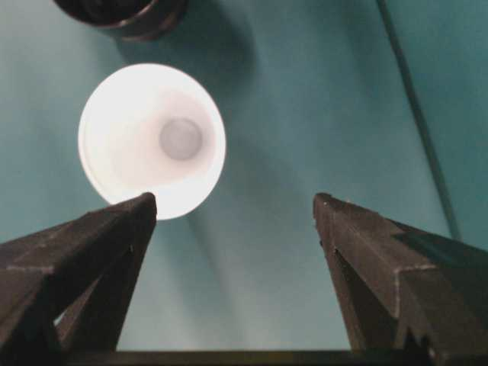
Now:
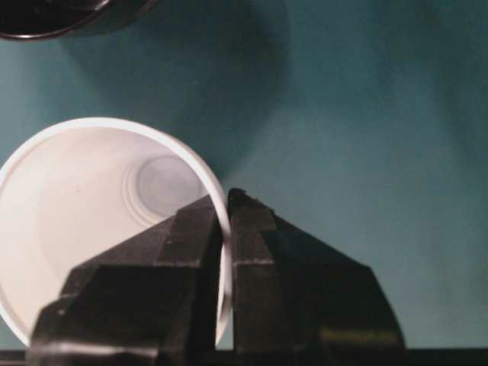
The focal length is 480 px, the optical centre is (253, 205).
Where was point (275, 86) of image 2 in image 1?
[248, 72]
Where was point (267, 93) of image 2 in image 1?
[243, 77]
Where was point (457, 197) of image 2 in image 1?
[370, 138]
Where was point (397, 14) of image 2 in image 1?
[317, 26]
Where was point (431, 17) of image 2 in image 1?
[338, 27]
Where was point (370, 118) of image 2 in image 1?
[307, 89]
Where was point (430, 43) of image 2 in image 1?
[339, 42]
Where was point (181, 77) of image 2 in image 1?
[192, 70]
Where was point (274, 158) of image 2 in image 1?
[250, 118]
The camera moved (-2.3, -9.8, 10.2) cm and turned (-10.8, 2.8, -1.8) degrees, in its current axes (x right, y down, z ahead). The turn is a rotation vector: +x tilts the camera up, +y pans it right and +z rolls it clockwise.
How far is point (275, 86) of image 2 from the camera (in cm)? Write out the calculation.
Match in image 1: (248, 72)
Lens distortion: small
Without the rotation = (248, 72) rotated by (10.8, -2.8, 1.8) degrees = (229, -33)
Shift in y = -33 - 86 = -119 px
Pixels from centre = -33 - 205 = -238 px
Depth = (focal length * move down - pixels from centre * move ahead) / shift = (480 * (-9.8) - (-238) * 10.2) / (-119) = (-4704 - (-2427.6)) / (-119) = -2276.4 / (-119) = 19.1 cm
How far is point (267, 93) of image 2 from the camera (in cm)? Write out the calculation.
Match in image 1: (243, 77)
Lens distortion: small
Without the rotation = (243, 77) rotated by (10.8, -2.8, 1.8) degrees = (224, -27)
Shift in y = -27 - 93 = -120 px
Pixels from centre = -27 - 205 = -232 px
Depth = (focal length * move down - pixels from centre * move ahead) / shift = (480 * (-9.8) - (-232) * 10.2) / (-120) = (-4704 - (-2366.4)) / (-120) = -2337.6 / (-120) = 19.5 cm
